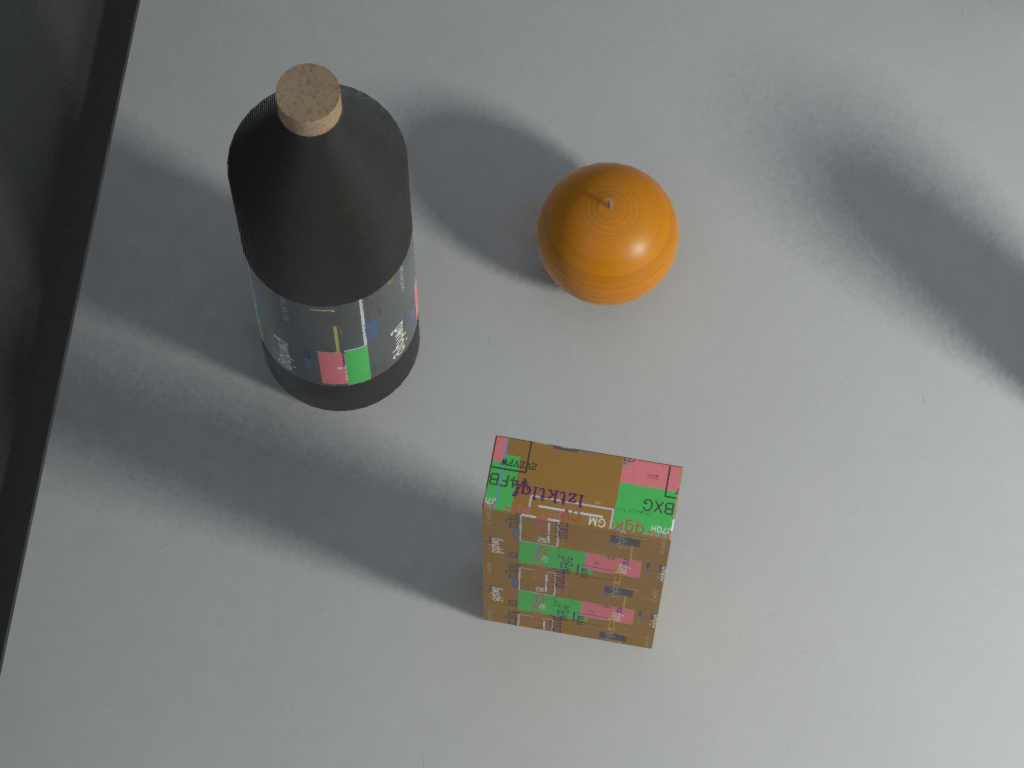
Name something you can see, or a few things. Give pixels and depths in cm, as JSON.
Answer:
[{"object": "bottle", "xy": [327, 239], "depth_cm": 143.6}]

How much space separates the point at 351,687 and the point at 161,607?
0.370ft

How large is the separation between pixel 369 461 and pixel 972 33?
1.428ft

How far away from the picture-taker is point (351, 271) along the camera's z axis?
1.48 meters

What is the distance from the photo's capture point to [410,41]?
5.696ft

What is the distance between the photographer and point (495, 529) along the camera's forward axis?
4.788ft

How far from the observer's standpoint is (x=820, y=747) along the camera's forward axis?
1.59 m

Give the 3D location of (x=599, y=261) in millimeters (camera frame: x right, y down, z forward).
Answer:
(47, -66, 1620)

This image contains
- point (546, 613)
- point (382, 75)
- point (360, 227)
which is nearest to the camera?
point (360, 227)

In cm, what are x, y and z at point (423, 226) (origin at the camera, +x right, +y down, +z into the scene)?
(-5.0, -8.9, 169.5)

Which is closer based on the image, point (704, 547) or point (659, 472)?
point (659, 472)

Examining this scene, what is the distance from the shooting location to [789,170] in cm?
170.8

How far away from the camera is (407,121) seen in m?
1.72

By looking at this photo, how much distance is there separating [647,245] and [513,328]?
0.10 metres

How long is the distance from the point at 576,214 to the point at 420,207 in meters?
0.12

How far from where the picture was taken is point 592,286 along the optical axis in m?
1.63

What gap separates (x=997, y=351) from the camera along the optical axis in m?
1.67

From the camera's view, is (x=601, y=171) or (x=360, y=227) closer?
(x=360, y=227)
